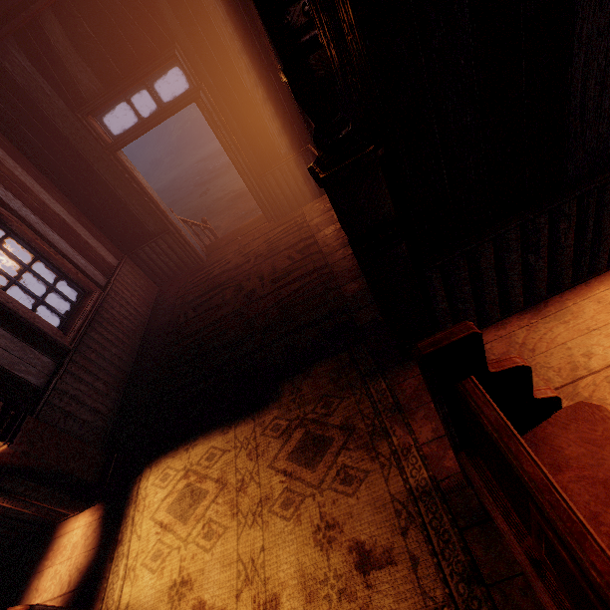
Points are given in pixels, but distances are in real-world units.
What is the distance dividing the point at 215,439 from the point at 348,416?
1.29m

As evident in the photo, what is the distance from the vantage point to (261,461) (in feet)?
8.41

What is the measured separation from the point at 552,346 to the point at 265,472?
228 cm

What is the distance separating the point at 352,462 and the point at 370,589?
0.67 meters

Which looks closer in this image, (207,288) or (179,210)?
(207,288)

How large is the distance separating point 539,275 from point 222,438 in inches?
114

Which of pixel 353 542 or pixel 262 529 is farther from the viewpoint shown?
pixel 262 529

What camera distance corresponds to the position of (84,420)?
3.56 meters

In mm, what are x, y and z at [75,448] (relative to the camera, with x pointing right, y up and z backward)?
(-2103, -1308, -2915)

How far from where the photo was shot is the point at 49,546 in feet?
9.81

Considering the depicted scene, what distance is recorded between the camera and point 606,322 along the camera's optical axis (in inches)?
85.1

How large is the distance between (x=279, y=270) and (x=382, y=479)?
3.07 metres

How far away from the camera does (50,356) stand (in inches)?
141

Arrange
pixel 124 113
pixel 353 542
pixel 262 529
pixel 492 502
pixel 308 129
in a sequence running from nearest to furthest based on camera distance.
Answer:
1. pixel 492 502
2. pixel 353 542
3. pixel 262 529
4. pixel 308 129
5. pixel 124 113

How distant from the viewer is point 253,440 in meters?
2.74

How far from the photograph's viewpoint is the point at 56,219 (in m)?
4.65

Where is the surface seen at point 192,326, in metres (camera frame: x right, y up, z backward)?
(-1.60, -0.31, -4.55)

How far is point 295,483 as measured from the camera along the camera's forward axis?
2.32 metres

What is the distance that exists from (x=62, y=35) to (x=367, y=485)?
605 centimetres

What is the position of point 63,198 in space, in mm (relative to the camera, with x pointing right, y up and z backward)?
(-3803, 1670, -4997)

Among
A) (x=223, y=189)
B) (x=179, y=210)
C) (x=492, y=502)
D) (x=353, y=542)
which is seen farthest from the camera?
(x=179, y=210)

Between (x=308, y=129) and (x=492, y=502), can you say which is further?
(x=308, y=129)

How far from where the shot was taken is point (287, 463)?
8.05 ft
